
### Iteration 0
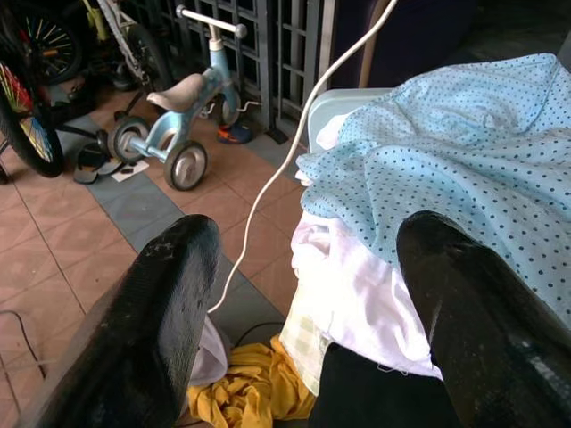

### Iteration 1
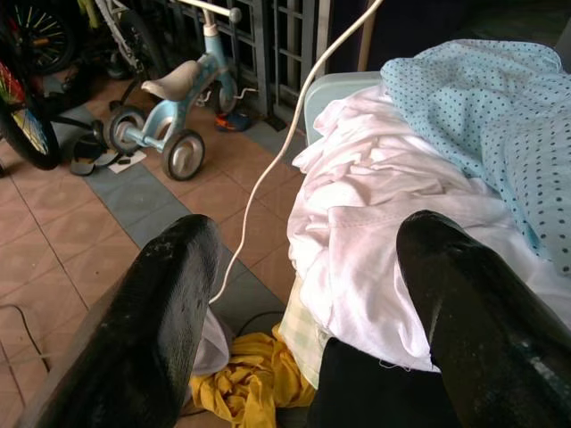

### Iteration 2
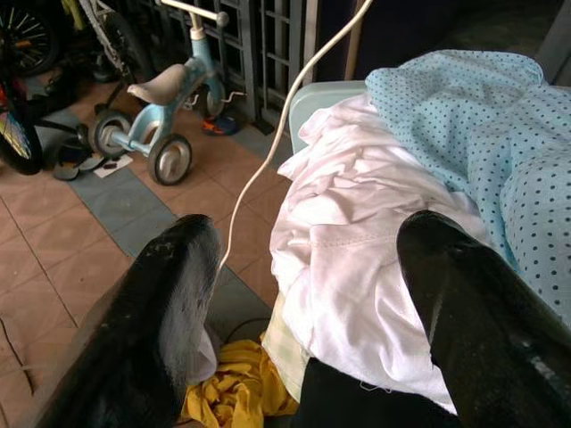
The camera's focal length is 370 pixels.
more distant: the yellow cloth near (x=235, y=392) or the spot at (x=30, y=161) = The spot at (x=30, y=161).
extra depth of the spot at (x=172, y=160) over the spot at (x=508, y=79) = 74.8 centimetres.
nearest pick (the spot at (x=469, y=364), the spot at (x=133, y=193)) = The spot at (x=469, y=364).
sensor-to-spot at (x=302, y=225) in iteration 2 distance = 26.9 centimetres.
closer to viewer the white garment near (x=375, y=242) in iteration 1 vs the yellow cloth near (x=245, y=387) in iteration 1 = The white garment.
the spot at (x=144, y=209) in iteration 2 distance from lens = 108.6 centimetres.
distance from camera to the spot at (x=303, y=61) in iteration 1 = 114.0 centimetres.
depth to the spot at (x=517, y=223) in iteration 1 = 21.1 centimetres.
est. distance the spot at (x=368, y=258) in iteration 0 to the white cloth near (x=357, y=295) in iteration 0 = 2.4 centimetres.
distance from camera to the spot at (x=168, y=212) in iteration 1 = 108.2 centimetres.
